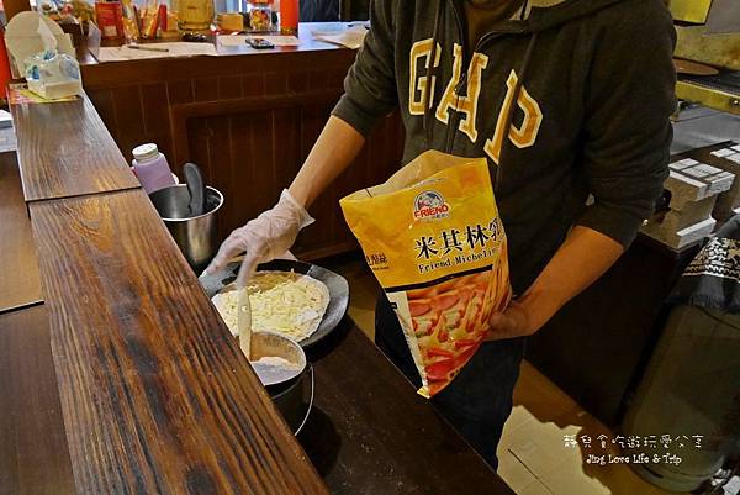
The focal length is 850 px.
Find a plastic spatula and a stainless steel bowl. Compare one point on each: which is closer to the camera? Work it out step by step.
Plastic spatula: at (244, 322), depth ≈ 129.4 cm
Stainless steel bowl: at (188, 225), depth ≈ 152.4 cm
Depths: 129.4 < 152.4
Closer: plastic spatula
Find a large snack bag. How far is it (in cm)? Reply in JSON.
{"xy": [435, 257], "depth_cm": 118.1}
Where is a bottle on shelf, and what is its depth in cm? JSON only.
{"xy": [152, 168], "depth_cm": 169.3}
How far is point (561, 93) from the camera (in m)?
1.318
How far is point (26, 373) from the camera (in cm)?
127.9
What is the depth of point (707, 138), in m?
2.284
